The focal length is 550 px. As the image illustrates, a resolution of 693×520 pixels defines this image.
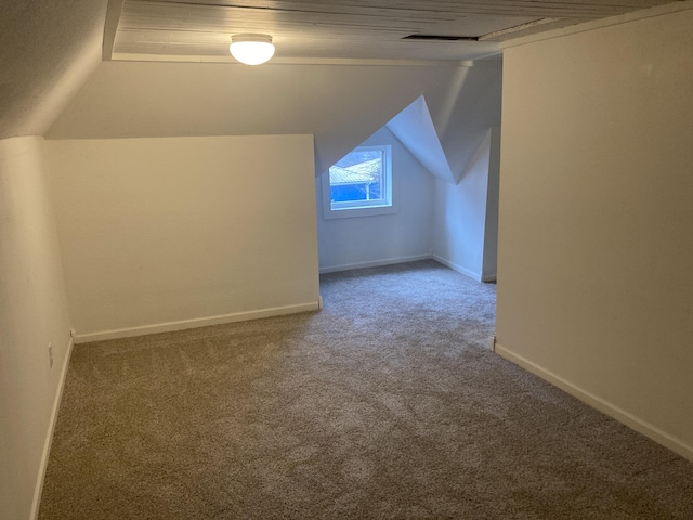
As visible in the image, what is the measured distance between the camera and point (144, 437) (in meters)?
2.63

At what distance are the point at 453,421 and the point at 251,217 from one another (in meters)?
2.12

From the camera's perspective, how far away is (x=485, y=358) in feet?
11.1

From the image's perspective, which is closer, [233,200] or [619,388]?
[619,388]

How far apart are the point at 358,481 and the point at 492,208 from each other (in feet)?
10.5

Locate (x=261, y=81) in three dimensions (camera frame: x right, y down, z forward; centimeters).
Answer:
(-52, -108, 333)

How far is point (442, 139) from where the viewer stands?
14.9 feet

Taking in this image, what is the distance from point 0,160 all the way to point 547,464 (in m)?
2.60

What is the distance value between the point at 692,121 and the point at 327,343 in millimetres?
2389

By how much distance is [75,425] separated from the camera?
273 cm

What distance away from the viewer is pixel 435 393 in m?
2.96

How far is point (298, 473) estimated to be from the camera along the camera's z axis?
2.32 meters

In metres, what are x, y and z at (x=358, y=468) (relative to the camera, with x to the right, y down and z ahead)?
(0.05, 0.89, 2.35)

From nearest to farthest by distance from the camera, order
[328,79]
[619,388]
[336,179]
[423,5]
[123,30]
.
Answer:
1. [423,5]
2. [123,30]
3. [619,388]
4. [328,79]
5. [336,179]

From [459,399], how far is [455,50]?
197 cm

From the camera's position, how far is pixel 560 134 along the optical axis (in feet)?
8.93

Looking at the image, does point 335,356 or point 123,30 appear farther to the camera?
point 335,356

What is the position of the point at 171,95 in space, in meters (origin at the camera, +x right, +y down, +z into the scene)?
(-1.04, -0.97, 3.26)

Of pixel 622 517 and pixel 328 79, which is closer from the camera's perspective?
pixel 622 517

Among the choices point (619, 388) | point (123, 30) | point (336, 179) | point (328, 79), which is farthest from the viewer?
point (336, 179)

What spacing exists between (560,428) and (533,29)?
6.22ft

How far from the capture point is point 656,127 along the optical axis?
7.40ft

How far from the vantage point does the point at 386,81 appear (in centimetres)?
362
